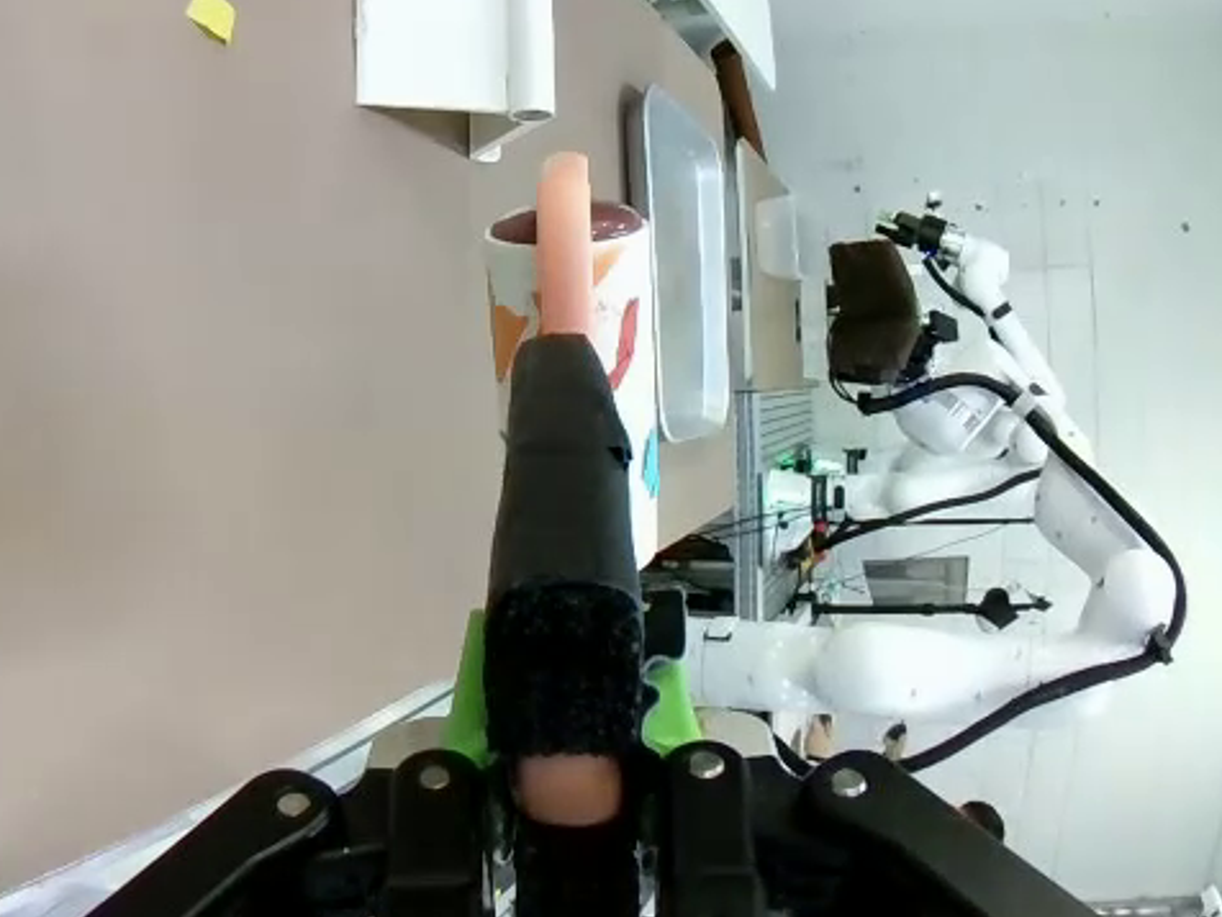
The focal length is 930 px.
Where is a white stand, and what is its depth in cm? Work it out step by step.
Pixel: (453, 19)
Edges: (357, 51), (552, 48)
Apparent size = √((552 - 357)² + (51 - 48)²) = 195 px
Real size ≈ 10.9 cm
Distance from the camera = focal length × real size / apparent size = 930 × 10.9 / 195 = 52.0 cm
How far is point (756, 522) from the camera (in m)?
2.135
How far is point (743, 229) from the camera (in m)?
2.129
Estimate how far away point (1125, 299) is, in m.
3.115
